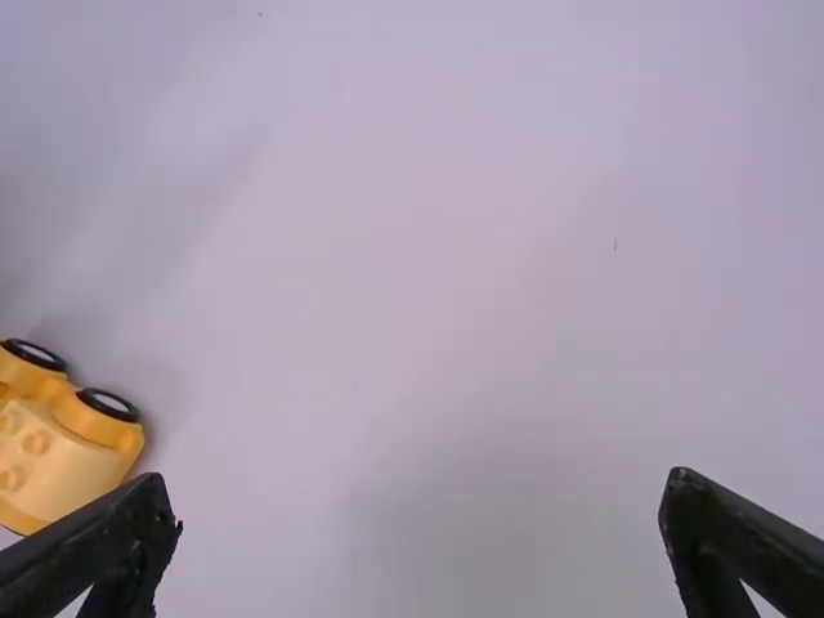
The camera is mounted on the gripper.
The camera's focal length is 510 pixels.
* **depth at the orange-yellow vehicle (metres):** 0.203
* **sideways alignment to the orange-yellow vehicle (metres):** left by 0.139
